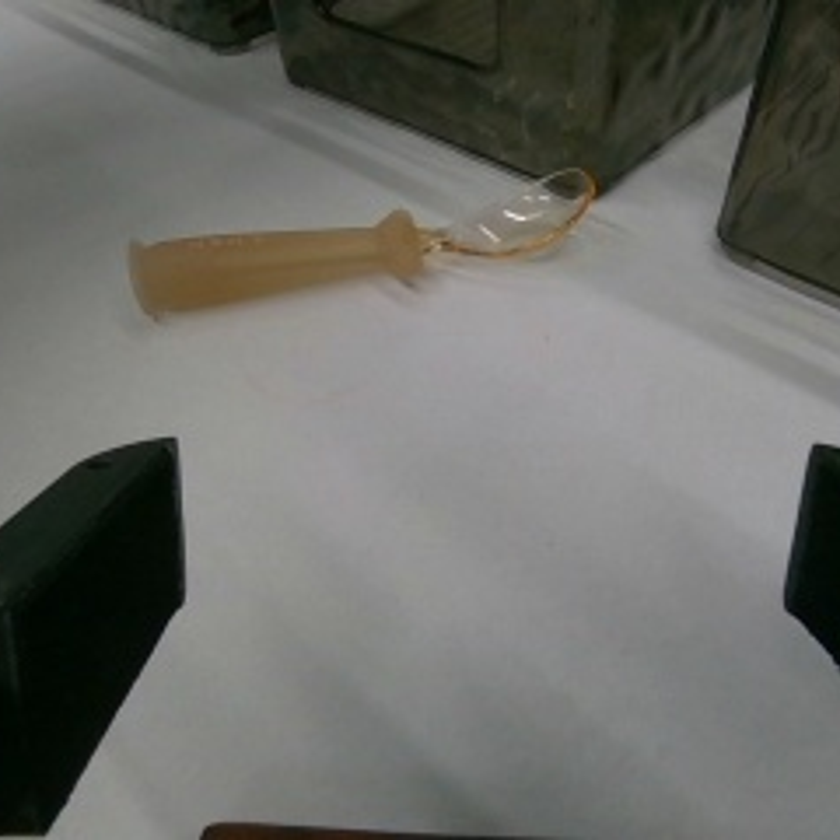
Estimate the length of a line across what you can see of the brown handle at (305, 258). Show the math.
True span ≈ 7.7 cm
Edges: (135, 279), (416, 245)
Span in pixels = √((416 - 135)² + (279 - 245)²) = 283 px
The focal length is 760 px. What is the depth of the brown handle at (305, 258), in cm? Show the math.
Depth = focal length × true span / span in pixels = 760 × 7.7 / 283 = 20.7 cm
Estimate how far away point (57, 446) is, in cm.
18.6
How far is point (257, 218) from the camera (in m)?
0.242
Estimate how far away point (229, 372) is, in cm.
19.7
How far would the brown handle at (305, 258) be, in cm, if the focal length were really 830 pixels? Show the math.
Depth = focal length × true span / span in pixels = 830 × 7.7 / 283 = 22.6 cm
